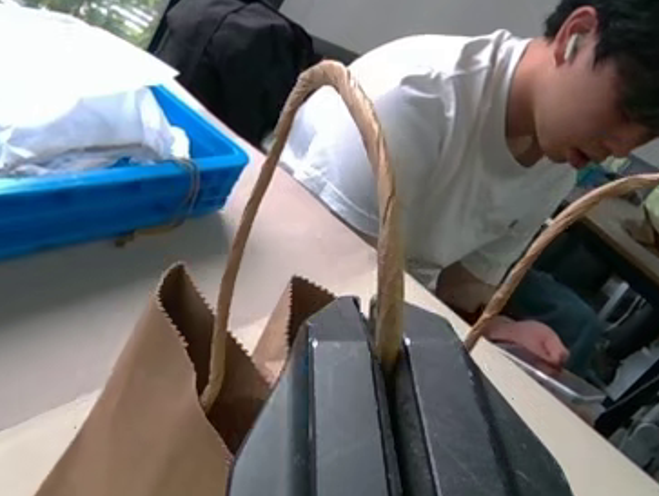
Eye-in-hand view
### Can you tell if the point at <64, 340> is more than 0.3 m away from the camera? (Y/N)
Y

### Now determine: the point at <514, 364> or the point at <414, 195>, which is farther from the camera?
point at <414, 195>

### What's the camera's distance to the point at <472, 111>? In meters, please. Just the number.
0.892

